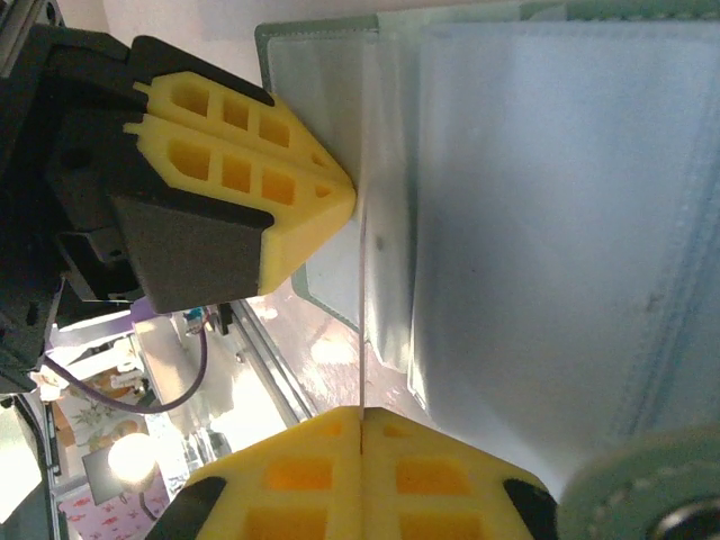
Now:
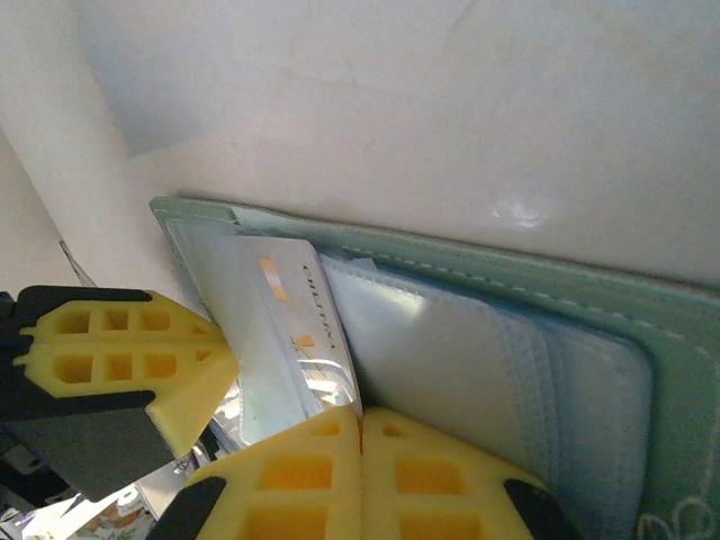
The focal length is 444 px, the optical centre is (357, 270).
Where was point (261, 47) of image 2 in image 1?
out of view
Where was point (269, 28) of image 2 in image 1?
out of view
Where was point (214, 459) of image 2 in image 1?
[225, 330]
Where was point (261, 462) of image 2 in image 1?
on the gripper
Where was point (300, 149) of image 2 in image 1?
out of view
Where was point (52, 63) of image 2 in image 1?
out of view
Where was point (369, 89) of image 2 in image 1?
out of view
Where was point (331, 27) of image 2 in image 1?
out of view
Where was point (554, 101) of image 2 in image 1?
out of view
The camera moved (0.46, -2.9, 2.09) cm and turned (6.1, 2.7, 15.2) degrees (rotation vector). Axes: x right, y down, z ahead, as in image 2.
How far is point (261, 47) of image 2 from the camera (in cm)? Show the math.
Match in image 1: out of view, so can't triangulate
Depth by eye ≈ 7.4 cm
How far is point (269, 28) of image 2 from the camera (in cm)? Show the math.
Match in image 1: out of view, so can't triangulate
Depth by eye ≈ 7.0 cm
